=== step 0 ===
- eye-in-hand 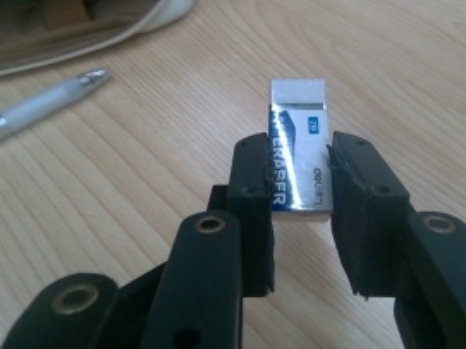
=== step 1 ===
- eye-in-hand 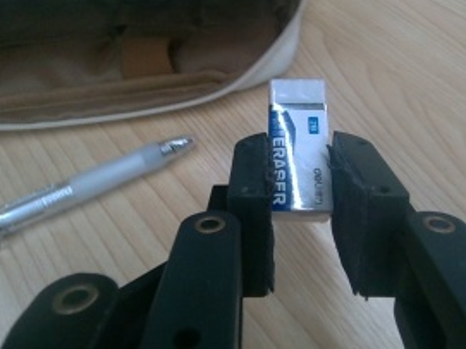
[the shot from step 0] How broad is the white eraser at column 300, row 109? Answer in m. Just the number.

0.014

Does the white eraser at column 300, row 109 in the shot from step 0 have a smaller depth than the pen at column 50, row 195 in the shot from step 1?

Yes.

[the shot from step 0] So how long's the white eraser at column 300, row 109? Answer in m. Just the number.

0.035

